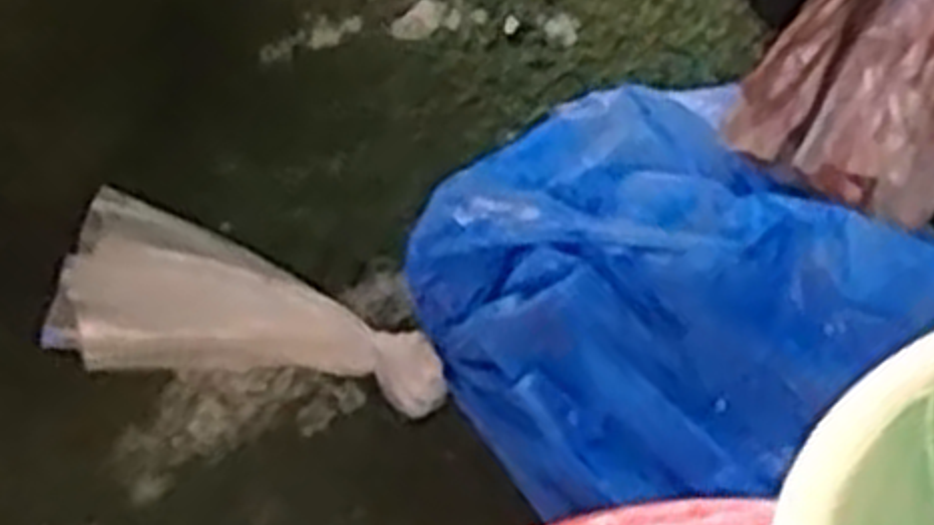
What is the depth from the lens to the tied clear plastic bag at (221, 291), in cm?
53.9
